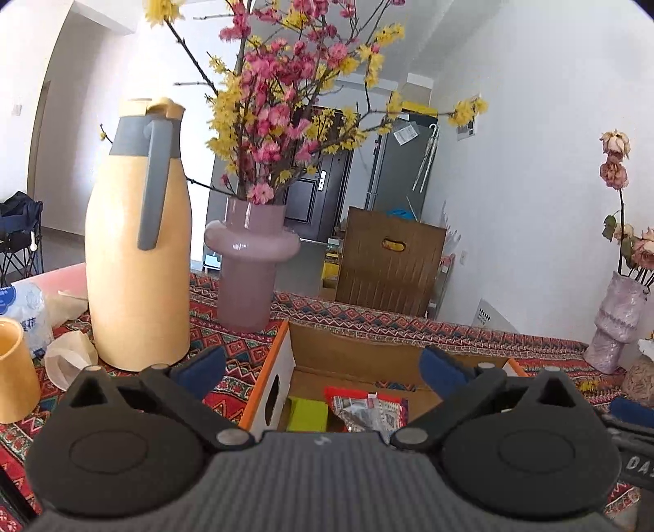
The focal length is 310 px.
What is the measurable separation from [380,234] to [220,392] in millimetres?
956

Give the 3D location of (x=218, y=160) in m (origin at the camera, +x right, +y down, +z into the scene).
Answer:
(-0.962, -1.031, 2.554)

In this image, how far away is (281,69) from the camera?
284mm

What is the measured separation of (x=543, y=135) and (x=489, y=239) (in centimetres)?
67.2

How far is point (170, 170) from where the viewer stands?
0.28 metres

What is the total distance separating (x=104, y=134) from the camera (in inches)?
13.04

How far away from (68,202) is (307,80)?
3.72 metres

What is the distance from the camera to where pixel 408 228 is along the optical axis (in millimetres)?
1153

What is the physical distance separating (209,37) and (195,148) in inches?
43.32

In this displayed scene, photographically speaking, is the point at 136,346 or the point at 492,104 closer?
the point at 136,346

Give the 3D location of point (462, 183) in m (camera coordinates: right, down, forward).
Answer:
(1.016, -0.650, 1.997)

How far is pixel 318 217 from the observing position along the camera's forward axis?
183.35 inches

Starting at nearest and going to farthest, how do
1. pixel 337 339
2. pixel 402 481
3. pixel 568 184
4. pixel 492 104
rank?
pixel 402 481
pixel 337 339
pixel 568 184
pixel 492 104

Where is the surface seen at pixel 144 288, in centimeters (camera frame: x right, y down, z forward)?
(-18.9, 1.7, 28.3)

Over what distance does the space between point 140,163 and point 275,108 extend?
0.15 metres

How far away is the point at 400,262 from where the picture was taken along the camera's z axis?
3.807ft

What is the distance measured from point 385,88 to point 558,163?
3534 mm

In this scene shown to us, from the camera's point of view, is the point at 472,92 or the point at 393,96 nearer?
the point at 393,96

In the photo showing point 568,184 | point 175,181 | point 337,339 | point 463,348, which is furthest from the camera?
point 568,184

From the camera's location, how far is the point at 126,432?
50 mm

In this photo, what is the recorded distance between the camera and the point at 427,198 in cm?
284.9

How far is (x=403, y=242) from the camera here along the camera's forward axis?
3.792 feet

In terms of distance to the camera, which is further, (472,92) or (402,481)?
(472,92)
